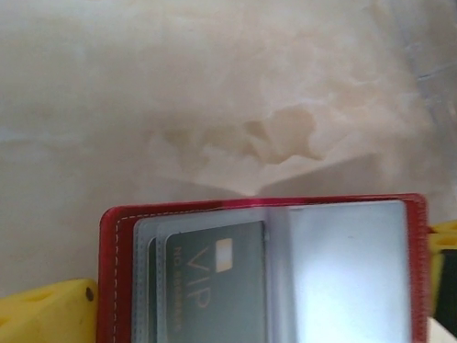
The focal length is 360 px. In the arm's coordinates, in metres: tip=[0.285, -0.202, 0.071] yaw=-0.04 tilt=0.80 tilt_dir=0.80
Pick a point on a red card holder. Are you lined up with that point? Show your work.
Red card holder: at (117, 222)
Spot straight below the gripper: (227, 279)
Gap right in the image ≈ -0.035 m
Gap up in the image ≈ 0.020 m
Image right, in the arm's axes = (cos(yaw), sin(yaw)) = (cos(-0.04), sin(-0.04)) = (0.999, -0.040)
Image up, in the arm's axes = (-sin(yaw), cos(yaw)) = (0.040, 0.999)
Move = gap right × image right + gap up × image up = -0.035 × (0.999, -0.040) + 0.020 × (0.040, 0.999) = (-0.034, 0.021) m
Target = tip + move = (0.285, -0.202) + (-0.034, 0.021) = (0.251, -0.181) m
Distance to move = √((-0.034)² + 0.021²) = 0.040 m
Lined up (within 0.02 m)? 0.040 ≥ 0.02, so no
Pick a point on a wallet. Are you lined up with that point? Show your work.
Wallet: at (249, 291)
Spot straight below the gripper: (227, 279)
Gap right in the image ≈ 0.009 m
Gap up in the image ≈ -0.006 m
Image right, in the arm's axes = (cos(yaw), sin(yaw)) = (cos(-0.04), sin(-0.04)) = (0.999, -0.040)
Image up, in the arm's axes = (-sin(yaw), cos(yaw)) = (0.040, 0.999)
Move = gap right × image right + gap up × image up = 0.009 × (0.999, -0.040) + (-0.006) × (0.040, 0.999) = (0.009, -0.006) m
Target = tip + move = (0.285, -0.202) + (0.009, -0.006) = (0.294, -0.208) m
Distance to move = √(0.009² + (-0.006)²) = 0.011 m
Lined up (within 0.02 m)? 0.011 < 0.02, so yes
